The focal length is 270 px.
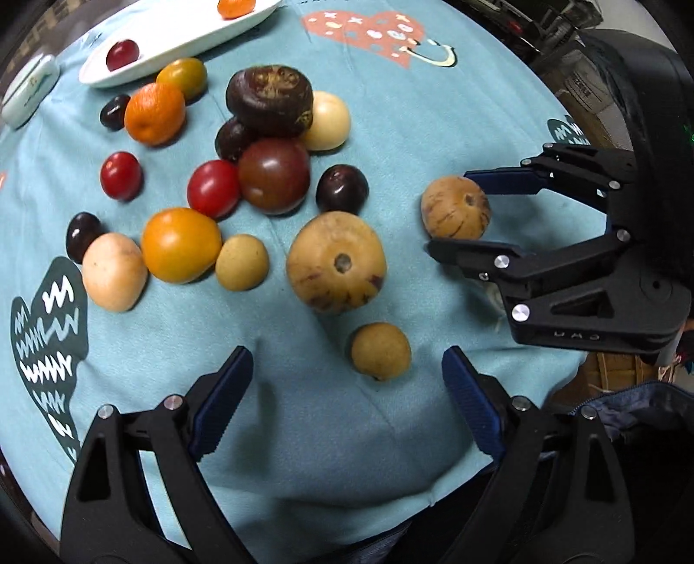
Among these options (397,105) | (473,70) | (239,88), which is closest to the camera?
(239,88)

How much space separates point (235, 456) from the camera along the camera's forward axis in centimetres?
10.6

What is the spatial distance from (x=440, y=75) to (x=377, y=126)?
4.76 inches

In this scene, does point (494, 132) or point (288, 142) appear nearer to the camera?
point (288, 142)

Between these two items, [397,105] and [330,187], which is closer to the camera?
[330,187]

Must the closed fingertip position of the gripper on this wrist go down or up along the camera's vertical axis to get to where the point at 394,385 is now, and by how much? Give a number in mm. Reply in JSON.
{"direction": "down", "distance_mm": 22}

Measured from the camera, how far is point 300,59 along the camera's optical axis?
0.17m

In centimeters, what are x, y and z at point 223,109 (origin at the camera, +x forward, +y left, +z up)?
(14.9, 8.9, 11.9)

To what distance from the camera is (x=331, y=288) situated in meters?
0.11

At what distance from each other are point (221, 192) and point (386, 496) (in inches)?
7.39

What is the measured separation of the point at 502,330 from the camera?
14.2 centimetres

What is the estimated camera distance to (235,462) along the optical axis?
10.5cm

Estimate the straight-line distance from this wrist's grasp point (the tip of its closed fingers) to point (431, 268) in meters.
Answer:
0.07

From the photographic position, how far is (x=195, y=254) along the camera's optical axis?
0.349 ft

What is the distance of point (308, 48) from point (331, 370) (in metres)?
0.26

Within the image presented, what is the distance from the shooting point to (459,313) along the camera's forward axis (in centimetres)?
14.3

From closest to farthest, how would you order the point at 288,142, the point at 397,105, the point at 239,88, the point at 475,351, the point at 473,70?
1. the point at 239,88
2. the point at 288,142
3. the point at 475,351
4. the point at 397,105
5. the point at 473,70

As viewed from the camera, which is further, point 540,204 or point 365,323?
point 540,204

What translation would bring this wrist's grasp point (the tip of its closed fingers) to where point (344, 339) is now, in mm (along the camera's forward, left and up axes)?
(0, 1, 3)

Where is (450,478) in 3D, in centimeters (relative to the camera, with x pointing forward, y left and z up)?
(11.6, -6.1, -12.1)

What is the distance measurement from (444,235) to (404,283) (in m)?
0.03

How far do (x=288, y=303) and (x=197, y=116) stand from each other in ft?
0.50

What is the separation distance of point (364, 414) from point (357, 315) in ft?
0.17

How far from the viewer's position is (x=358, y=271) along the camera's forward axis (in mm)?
112

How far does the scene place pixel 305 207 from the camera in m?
0.14

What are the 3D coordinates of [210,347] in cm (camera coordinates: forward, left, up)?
(11.8, 6.9, -3.6)

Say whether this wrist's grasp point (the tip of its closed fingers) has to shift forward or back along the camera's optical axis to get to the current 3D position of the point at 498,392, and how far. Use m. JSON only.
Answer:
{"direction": "back", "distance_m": 0.057}
